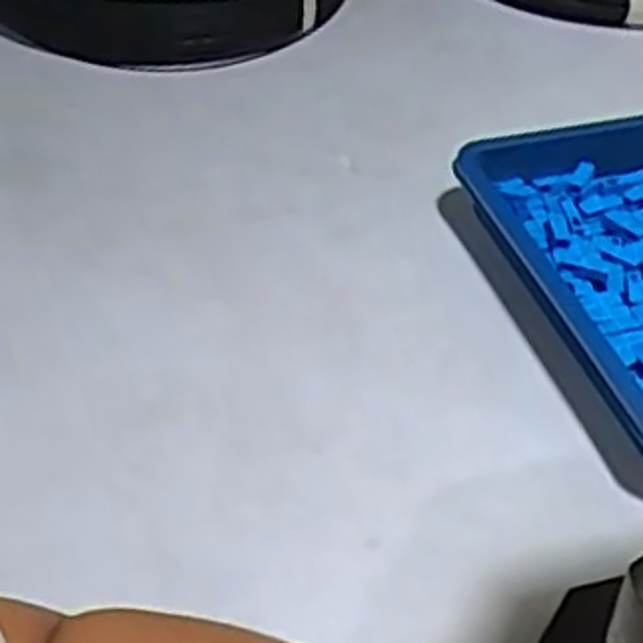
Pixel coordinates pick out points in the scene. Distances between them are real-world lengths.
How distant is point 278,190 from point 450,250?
0.331 ft

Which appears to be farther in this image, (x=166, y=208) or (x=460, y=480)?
(x=166, y=208)

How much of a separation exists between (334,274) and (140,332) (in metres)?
0.11

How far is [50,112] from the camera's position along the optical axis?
2.241ft

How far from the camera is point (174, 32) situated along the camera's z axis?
2.399ft

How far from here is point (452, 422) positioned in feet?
1.68

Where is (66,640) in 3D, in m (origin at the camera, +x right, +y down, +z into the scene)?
(-0.070, 0.087, 0.308)

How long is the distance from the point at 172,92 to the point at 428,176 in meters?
0.17

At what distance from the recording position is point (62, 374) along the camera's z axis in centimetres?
50.9

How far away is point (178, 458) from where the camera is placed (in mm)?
484

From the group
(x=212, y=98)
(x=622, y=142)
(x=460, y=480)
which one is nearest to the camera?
(x=460, y=480)

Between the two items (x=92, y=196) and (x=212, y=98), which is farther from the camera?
(x=212, y=98)

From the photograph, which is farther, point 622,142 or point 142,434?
point 622,142

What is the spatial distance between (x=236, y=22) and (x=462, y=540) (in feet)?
1.31

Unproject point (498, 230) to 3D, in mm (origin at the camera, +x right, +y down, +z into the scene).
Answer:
(94, -48, 598)

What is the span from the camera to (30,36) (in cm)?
75.5

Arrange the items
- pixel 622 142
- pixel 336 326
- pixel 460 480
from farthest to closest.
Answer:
pixel 622 142, pixel 336 326, pixel 460 480

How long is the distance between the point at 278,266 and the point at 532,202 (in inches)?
5.66

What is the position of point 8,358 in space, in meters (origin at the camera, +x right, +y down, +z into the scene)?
(-0.143, 0.017, 0.516)

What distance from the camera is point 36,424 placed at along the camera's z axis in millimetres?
484

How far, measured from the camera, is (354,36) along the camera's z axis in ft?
2.57

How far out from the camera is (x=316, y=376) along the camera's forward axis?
20.96 inches

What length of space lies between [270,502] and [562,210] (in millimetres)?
248
